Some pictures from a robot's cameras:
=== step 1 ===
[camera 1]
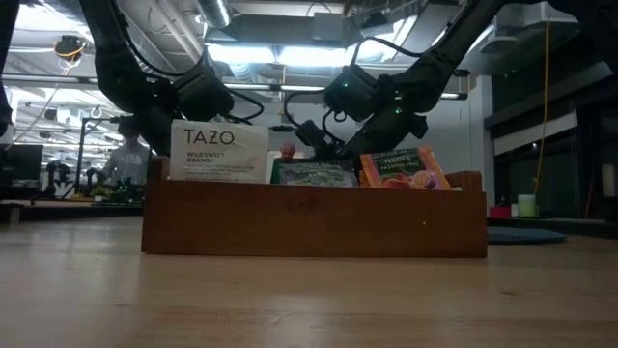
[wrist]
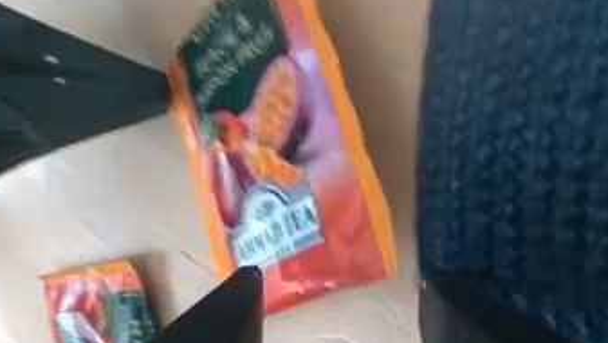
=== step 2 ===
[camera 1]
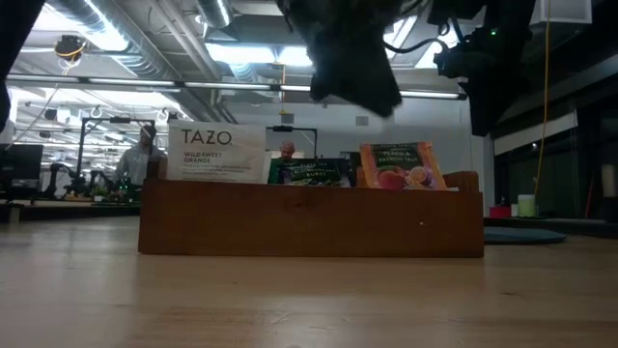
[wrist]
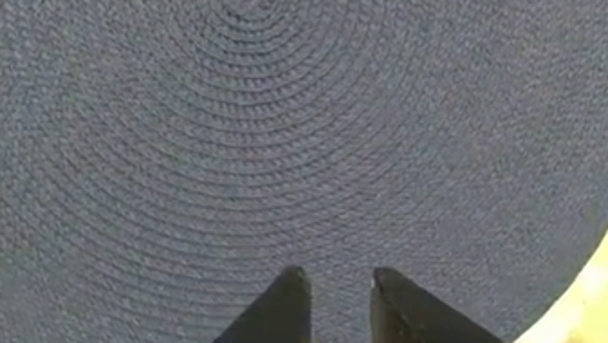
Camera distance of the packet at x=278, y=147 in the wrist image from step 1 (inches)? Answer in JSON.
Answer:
{"value_in": 4.9}
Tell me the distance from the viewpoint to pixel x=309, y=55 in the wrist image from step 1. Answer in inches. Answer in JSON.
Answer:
{"value_in": 4.6}
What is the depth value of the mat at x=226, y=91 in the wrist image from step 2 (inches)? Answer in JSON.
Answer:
{"value_in": 9.6}
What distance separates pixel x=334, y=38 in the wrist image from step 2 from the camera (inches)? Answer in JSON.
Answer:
{"value_in": 9.8}
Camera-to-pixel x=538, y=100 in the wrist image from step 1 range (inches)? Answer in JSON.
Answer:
{"value_in": 3.9}
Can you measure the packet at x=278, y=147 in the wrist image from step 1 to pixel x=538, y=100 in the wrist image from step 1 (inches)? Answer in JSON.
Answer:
{"value_in": 2.1}
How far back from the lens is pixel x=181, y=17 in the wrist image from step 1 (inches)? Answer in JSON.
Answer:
{"value_in": 6.2}
